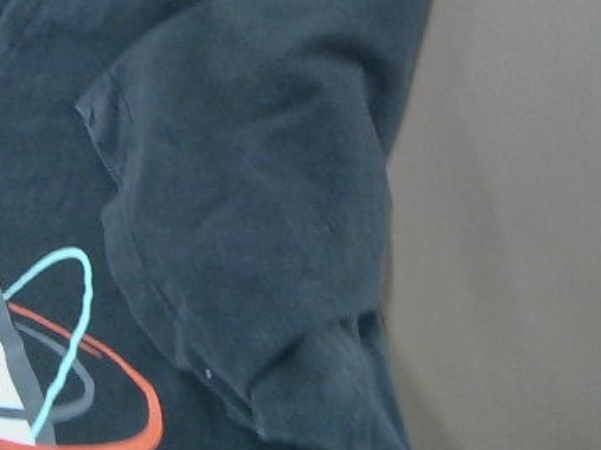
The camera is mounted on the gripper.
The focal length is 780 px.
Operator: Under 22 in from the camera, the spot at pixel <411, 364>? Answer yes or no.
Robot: Yes.
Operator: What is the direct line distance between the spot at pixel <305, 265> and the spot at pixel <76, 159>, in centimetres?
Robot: Close to 13.4 cm.
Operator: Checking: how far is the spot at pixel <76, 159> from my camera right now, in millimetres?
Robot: Its depth is about 355 mm.
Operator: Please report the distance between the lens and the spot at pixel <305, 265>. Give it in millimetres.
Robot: Approximately 286 mm.
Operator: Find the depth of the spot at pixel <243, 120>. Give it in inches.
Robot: Its depth is about 11.6 in.
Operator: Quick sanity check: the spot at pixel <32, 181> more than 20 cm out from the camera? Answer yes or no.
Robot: Yes.
